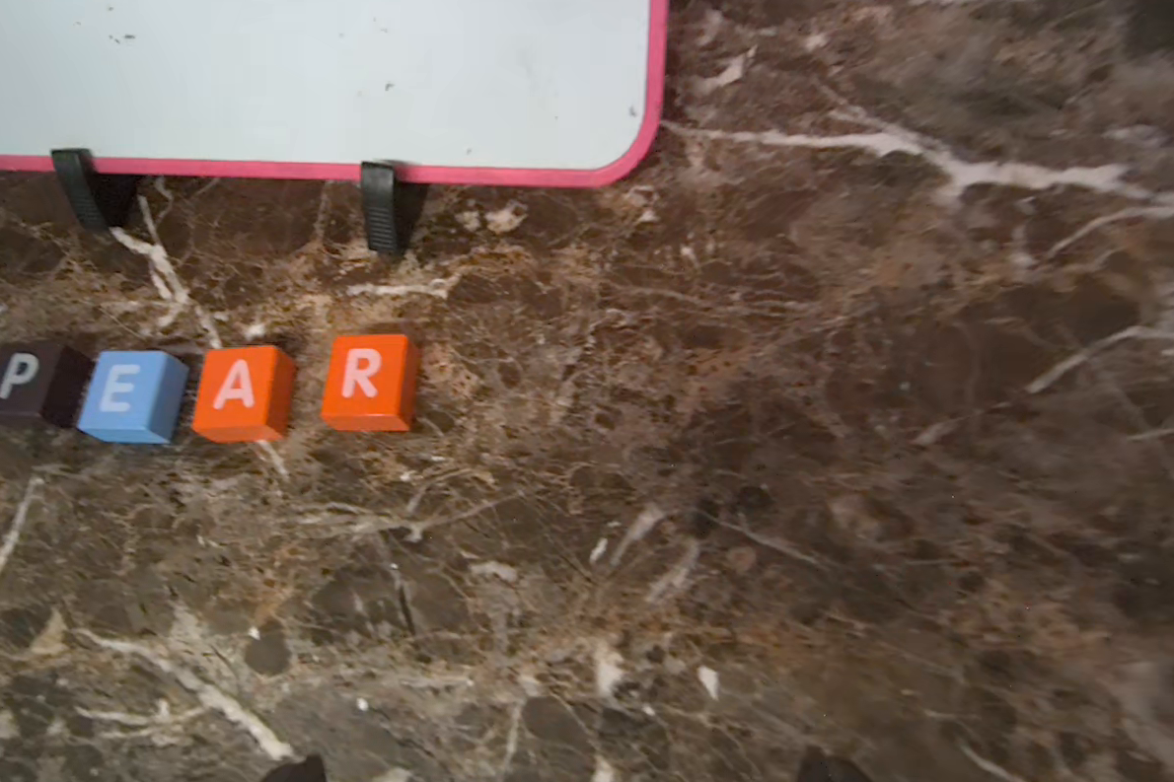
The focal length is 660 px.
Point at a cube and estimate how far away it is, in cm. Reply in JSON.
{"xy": [246, 386], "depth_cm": 24.5}
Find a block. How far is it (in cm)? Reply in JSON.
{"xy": [377, 361], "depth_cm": 24.0}
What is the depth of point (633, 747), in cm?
20.0
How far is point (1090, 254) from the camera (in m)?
0.229
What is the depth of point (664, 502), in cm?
22.3
